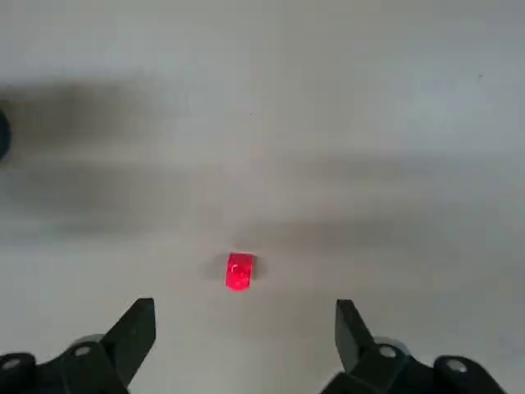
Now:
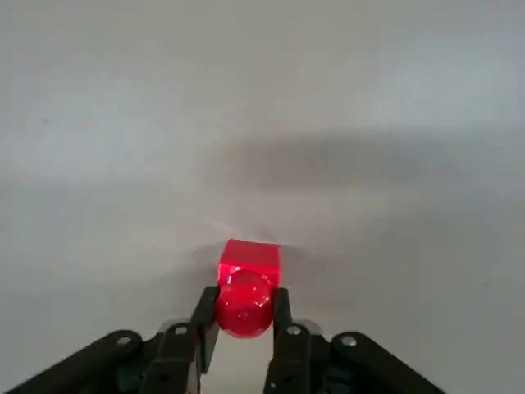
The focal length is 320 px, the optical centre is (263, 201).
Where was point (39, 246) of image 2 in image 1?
[243, 167]
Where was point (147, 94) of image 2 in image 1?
[306, 101]
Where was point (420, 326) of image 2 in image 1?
[419, 228]
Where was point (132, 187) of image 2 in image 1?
[292, 143]
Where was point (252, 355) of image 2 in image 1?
[334, 233]
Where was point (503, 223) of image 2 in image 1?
[466, 180]
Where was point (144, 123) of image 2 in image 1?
[302, 114]
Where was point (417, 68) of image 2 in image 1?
[432, 101]
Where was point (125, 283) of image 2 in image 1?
[280, 189]
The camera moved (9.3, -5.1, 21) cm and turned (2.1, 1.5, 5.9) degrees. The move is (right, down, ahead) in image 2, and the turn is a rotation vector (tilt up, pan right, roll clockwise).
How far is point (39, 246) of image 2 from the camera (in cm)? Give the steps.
Match in image 1: (243, 167)
Lens distortion: small
With the camera's turn undone = (243, 167) rotated by (-2.1, -1.5, -5.9) degrees = (232, 181)
Shift in x = 232 - 39 = 193 px
Pixels from centre = 232 - 263 = -31 px
Depth = (focal length * move right - pixels from centre * move ahead) / shift = (320 * 9.3 - (-31) * 21) / 193 = (2976 - (-651)) / 193 = 3627 / 193 = 18.8 cm
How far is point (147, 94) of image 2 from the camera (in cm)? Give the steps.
Match in image 1: (306, 101)
Lens distortion: small
With the camera's turn undone = (306, 101) rotated by (-2.1, -1.5, -5.9) degrees = (287, 111)
Shift in x = 287 - 147 = 140 px
Pixels from centre = 287 - 263 = 24 px
Depth = (focal length * move right - pixels from centre * move ahead) / shift = (320 * 9.3 - 24 * 21) / 140 = (2976 - 504) / 140 = 2472 / 140 = 17.7 cm
